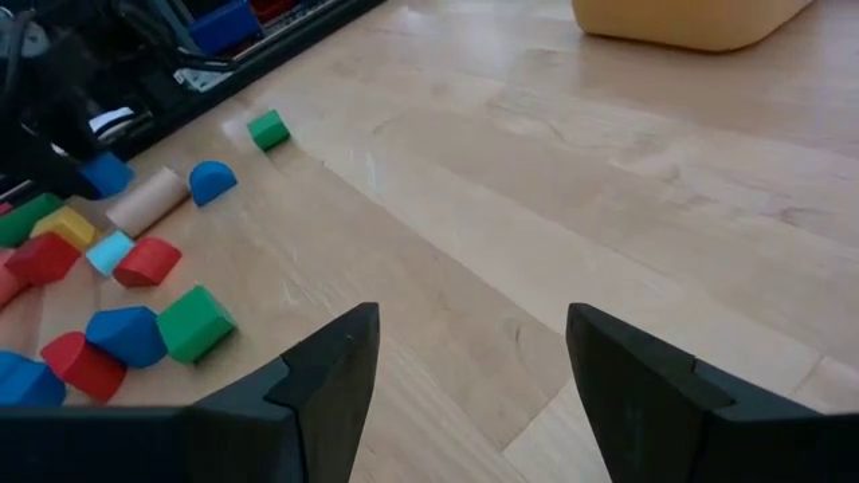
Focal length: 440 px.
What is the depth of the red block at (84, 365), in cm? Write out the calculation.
Real size ~ 4.2 cm
Edges: (53, 341), (116, 389)
Size in the image = sqrt((116 - 53)**2 + (389 - 341)**2) = 79 px
Depth = focal length * real size / size in the image = 440 * 4.2 / 79 = 23.4 cm
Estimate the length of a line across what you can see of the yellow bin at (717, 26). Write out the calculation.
Real size ~ 12.4 cm
Edges: (579, 25), (780, 25)
Size in the image = 780 - 579 = 201 px
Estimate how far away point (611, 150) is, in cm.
23.5
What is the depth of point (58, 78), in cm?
34.1
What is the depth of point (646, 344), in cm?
8.1
